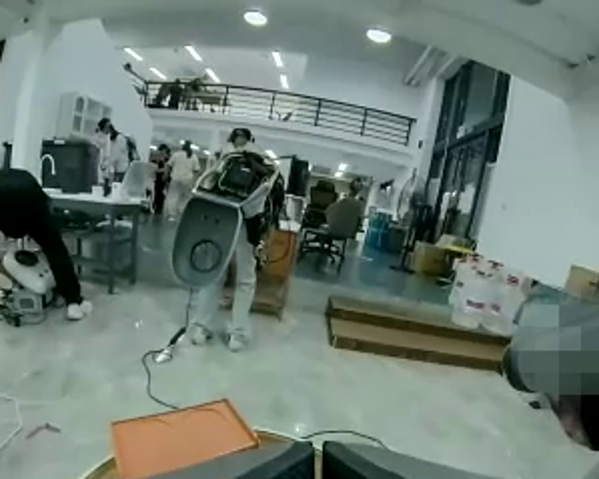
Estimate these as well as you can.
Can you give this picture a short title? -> Busy workshop with a balcony
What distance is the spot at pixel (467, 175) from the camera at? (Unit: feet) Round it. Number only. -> 17
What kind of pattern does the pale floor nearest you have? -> Faint marble-like veining
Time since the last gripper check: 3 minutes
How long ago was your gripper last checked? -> 3 minutes ago
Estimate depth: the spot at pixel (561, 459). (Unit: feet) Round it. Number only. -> 3
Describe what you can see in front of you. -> A bright indoor workspace with several people, one of them standing in the middle behind a large grey piece of equipment, with tables, office chairs, boxes and a railed upper level around them.
